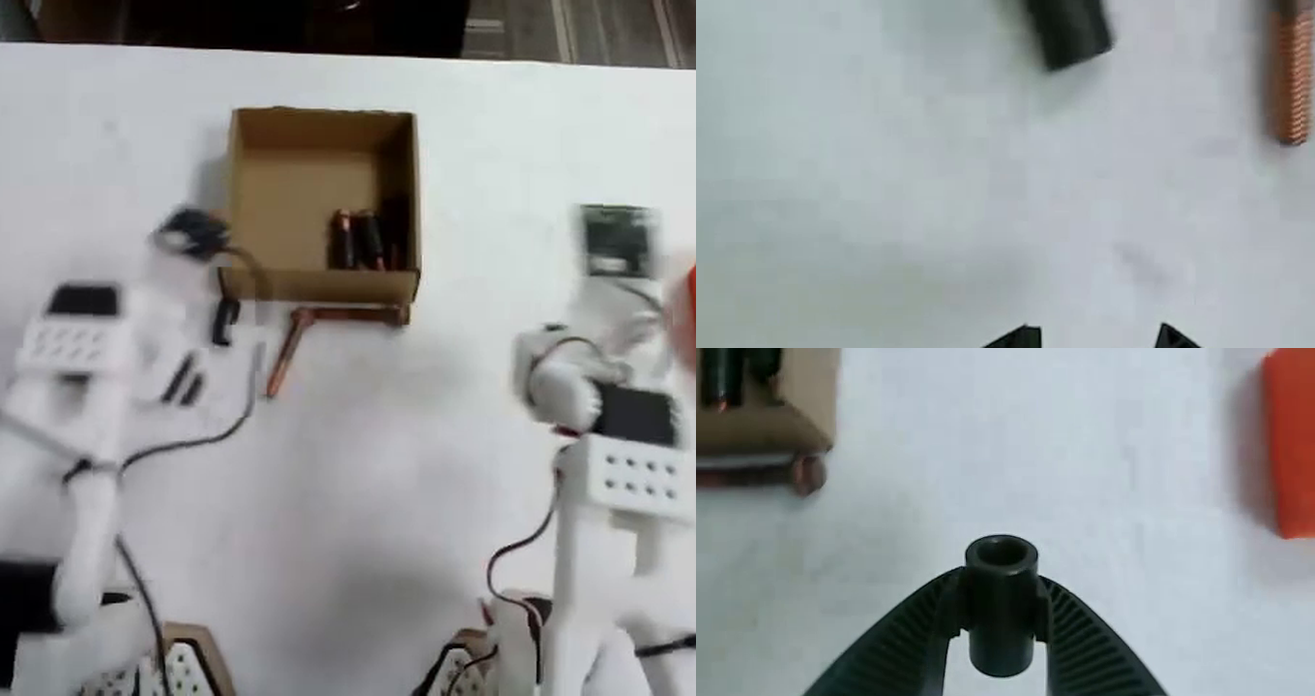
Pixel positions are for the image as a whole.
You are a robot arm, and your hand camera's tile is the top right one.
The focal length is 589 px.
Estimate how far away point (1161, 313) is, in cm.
17.4
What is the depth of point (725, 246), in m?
0.18
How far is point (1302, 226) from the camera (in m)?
0.16
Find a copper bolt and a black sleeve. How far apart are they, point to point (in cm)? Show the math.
Copper bolt: pixel (1292, 67), depth ≈ 14.7 cm
Black sleeve: pixel (1060, 8), depth ≈ 13.8 cm
Difference across the image ≈ 5.8 cm
Depth difference = 14.7 - 13.8 = 0.9 cm
Distance = √(difference across the image² + depth difference²) = √(5.8² + 0.9²) = 5.9 cm
